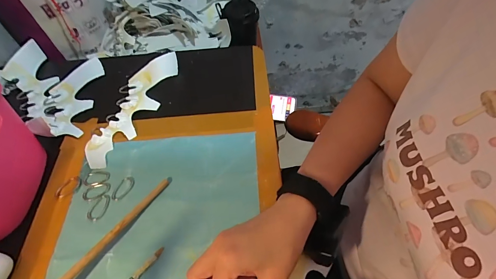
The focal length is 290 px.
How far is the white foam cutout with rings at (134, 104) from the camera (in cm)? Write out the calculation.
Edge pixels: (171, 52), (94, 169)
Physical size ≈ 22.5 cm
Apparent size = √((171 − 94)² + (169 − 52)²) = 140 px
Distance from the camera = focal length × physical size / apparent size = 290 × 22.5 / 140 = 46.6 cm
